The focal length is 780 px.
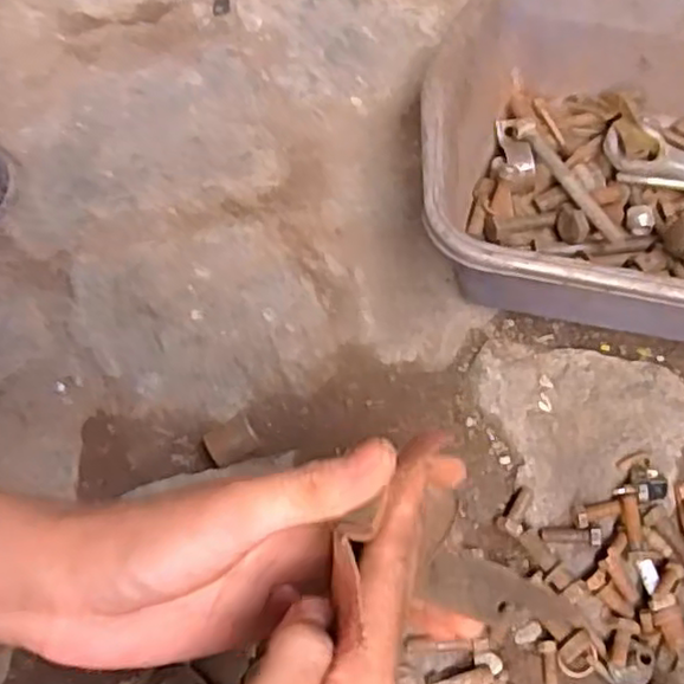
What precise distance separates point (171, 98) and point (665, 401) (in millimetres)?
458

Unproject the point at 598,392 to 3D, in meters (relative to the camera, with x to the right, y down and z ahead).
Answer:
(0.178, 0.035, 0.520)

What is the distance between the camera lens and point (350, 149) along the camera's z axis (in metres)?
0.661

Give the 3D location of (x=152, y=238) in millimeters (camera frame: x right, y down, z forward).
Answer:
(-138, -76, 624)

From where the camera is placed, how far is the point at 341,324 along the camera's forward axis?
1.890 feet

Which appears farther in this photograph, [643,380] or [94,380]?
[94,380]

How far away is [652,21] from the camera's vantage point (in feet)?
1.827

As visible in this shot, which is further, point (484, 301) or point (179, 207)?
point (179, 207)

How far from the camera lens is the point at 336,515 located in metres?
0.260

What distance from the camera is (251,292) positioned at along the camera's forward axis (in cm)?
58.8

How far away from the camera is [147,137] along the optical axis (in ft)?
2.167

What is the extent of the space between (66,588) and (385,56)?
1.805ft

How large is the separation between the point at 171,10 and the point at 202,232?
254mm

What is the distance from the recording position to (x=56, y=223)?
25.30 inches

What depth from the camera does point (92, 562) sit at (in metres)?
0.264

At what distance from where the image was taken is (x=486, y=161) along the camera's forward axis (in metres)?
0.602

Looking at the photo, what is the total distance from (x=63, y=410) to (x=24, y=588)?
0.313 m

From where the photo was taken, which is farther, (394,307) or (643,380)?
(394,307)

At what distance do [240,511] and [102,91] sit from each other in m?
0.534

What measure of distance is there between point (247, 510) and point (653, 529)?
0.324 m

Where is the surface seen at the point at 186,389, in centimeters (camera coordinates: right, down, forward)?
(-10.2, 3.4, 55.9)
